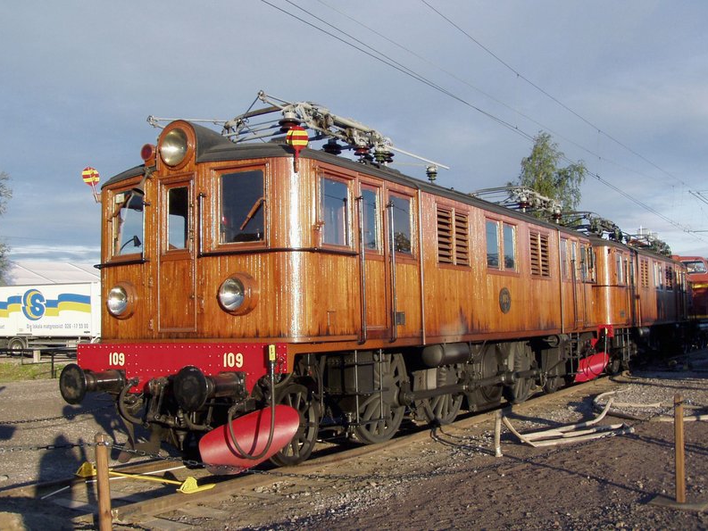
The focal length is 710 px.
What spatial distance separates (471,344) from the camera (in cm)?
1064

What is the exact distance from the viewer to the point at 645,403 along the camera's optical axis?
1147cm

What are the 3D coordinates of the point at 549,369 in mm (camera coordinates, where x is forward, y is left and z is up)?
(13966, -3843, -2053)

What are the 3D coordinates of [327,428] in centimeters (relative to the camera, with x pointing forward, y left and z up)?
(830, 31, -191)

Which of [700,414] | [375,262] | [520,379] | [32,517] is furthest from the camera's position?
[520,379]

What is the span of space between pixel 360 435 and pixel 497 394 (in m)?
4.47

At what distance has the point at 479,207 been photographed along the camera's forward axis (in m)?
11.0

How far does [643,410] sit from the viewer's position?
11177 millimetres

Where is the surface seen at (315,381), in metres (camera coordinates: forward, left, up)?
(7.72, 0.42, -1.26)

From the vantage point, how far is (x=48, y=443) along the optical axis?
32.4ft

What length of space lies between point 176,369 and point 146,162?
2469 mm

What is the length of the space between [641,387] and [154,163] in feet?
35.9

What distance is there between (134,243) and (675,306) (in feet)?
67.8

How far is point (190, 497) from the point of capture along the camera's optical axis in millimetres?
6294

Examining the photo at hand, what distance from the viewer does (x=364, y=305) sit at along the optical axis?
7.86 metres

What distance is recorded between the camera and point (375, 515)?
5.80 m

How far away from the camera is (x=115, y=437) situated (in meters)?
10.3

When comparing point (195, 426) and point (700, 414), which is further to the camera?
point (700, 414)

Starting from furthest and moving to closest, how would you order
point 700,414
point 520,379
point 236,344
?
point 520,379 > point 700,414 > point 236,344

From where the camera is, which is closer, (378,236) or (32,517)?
(32,517)

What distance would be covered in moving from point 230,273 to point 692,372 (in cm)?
1457

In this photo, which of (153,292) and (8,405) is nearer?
(153,292)

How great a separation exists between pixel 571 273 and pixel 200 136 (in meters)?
9.50
